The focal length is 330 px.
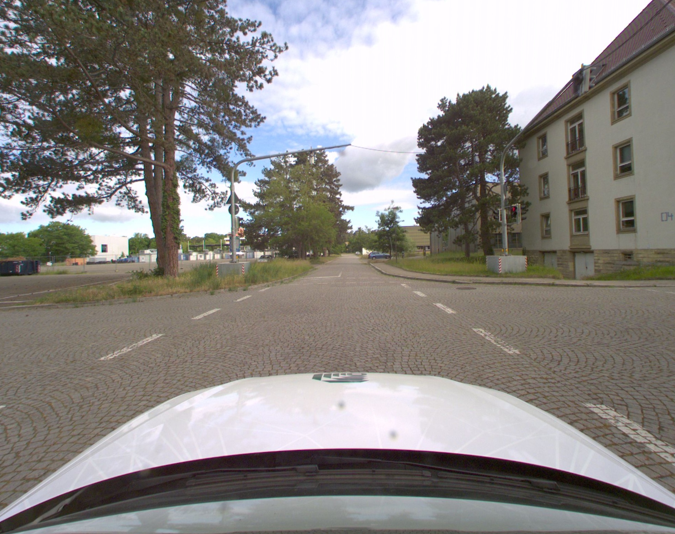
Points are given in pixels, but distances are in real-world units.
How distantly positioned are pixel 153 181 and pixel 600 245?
94.2ft

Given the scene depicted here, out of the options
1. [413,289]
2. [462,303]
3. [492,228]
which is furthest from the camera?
[492,228]

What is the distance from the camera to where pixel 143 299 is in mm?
12251

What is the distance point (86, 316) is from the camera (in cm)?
912

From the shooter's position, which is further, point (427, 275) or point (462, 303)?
point (427, 275)

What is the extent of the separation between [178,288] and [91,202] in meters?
10.5

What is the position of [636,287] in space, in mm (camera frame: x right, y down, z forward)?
(10239, 675, 11550)

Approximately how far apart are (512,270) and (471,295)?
25.8 feet

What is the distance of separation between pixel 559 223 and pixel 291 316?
2777 cm

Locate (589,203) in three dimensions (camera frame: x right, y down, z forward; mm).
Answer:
(18048, -4531, 23756)

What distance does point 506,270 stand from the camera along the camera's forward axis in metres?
16.8

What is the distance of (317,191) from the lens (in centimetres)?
5815

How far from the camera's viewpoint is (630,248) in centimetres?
2056

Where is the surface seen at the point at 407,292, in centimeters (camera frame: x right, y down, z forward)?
(244, 85, 1170)

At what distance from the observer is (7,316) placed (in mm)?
9377

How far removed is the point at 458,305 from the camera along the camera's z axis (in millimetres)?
8667

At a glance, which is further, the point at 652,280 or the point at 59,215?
the point at 59,215

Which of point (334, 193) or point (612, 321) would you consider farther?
point (334, 193)

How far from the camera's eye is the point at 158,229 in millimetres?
17698

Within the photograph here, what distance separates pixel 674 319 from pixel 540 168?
2748cm

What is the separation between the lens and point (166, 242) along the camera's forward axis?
16949 millimetres

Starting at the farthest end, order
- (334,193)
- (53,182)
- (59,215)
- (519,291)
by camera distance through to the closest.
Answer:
(334,193) → (59,215) → (53,182) → (519,291)

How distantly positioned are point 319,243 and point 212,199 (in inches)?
1006
